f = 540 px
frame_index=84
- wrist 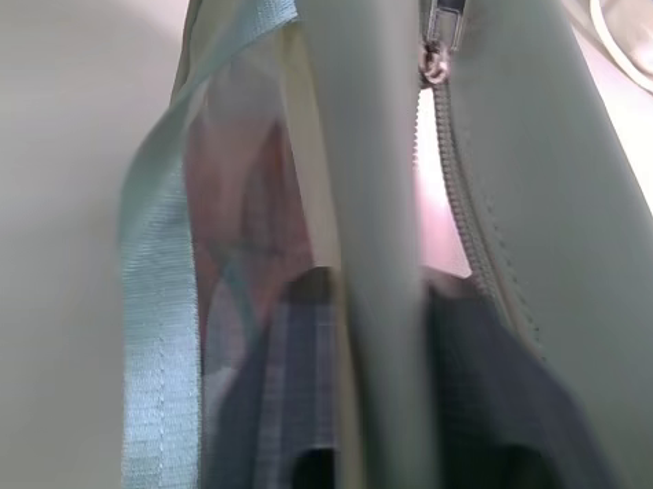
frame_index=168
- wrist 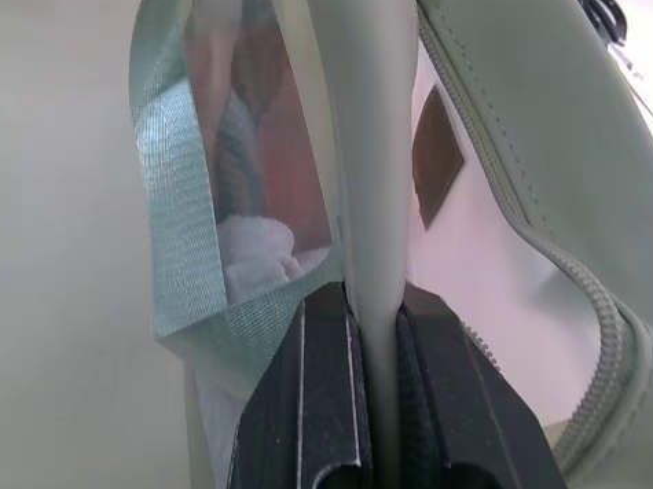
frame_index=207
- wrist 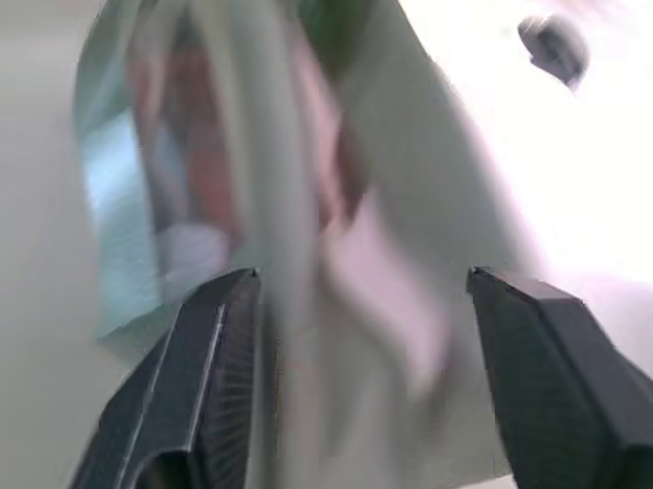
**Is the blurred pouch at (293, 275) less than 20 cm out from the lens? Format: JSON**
{"value": true}

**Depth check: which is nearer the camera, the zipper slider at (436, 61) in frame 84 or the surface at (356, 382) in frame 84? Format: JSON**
{"value": "surface at (356, 382) in frame 84"}

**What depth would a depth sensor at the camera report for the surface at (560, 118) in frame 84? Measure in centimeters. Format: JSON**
{"value_cm": 10.0}

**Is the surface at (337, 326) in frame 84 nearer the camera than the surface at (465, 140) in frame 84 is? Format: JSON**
{"value": true}

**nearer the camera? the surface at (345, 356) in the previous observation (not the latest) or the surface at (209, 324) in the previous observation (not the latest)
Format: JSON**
{"value": "surface at (345, 356) in the previous observation (not the latest)"}

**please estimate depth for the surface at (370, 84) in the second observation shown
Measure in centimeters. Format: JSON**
{"value_cm": 8.4}

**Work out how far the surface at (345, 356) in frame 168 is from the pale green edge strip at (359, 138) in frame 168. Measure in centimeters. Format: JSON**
{"value_cm": 3.4}

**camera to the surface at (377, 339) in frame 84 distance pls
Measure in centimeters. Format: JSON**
{"value_cm": 7.5}

